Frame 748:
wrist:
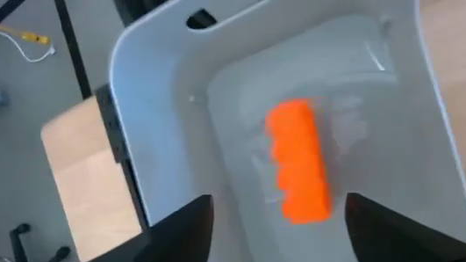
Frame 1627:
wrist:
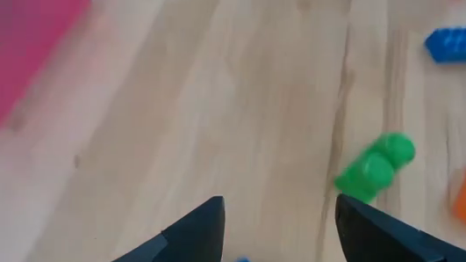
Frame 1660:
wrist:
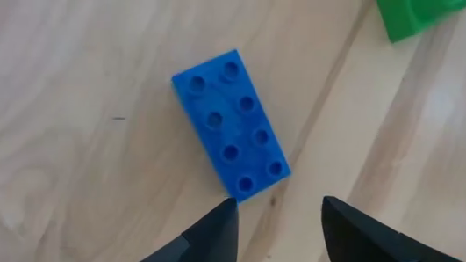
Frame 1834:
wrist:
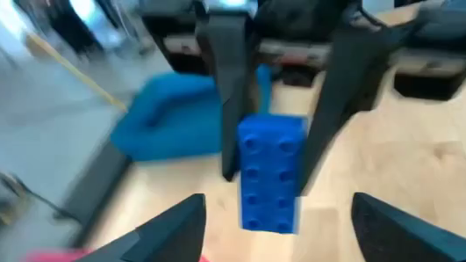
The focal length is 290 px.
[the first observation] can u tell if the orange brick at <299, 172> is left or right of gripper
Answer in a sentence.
I'm going with right.

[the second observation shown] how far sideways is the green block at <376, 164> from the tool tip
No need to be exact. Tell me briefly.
Just about 8 centimetres right.

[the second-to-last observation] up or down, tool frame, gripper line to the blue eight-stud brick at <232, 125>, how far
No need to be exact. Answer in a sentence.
You need 3 centimetres up.

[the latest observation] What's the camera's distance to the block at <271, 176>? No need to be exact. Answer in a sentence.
The depth is 14 centimetres.

